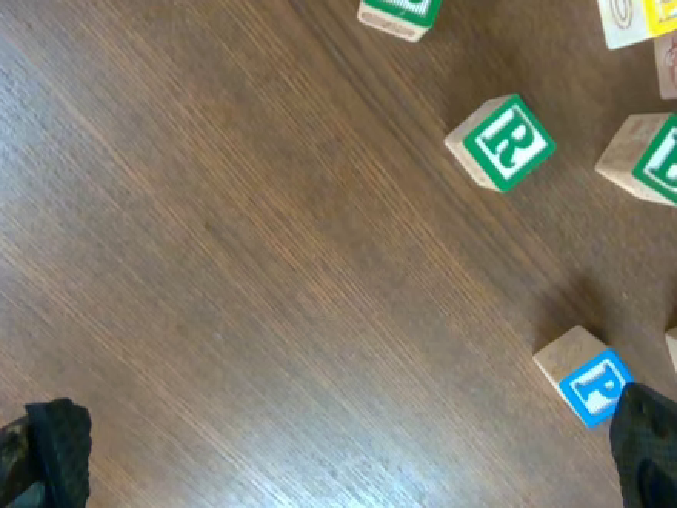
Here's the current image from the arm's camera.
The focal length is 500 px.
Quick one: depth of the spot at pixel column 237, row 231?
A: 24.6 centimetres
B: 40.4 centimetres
A
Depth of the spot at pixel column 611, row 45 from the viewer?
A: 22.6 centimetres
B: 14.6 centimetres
A
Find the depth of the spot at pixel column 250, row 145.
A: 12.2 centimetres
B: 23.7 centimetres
B
